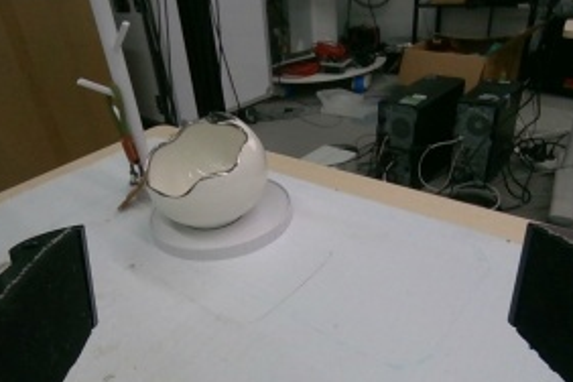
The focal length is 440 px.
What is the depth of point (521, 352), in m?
0.32
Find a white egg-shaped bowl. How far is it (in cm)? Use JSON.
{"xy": [214, 198], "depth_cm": 43.5}
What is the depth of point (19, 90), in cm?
157.4
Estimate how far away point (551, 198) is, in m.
1.51
